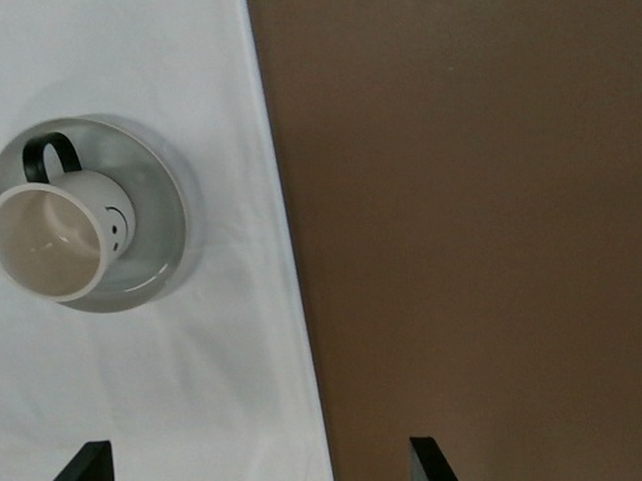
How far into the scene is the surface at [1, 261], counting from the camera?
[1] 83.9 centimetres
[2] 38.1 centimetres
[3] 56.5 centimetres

2

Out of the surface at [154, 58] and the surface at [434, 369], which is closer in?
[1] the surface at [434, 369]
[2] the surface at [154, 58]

2

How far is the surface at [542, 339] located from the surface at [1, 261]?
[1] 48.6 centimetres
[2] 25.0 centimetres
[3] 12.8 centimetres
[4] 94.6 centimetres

1

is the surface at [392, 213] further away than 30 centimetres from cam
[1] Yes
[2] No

1

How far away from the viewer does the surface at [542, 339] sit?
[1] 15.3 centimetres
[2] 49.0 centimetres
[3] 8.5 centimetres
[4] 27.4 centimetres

2

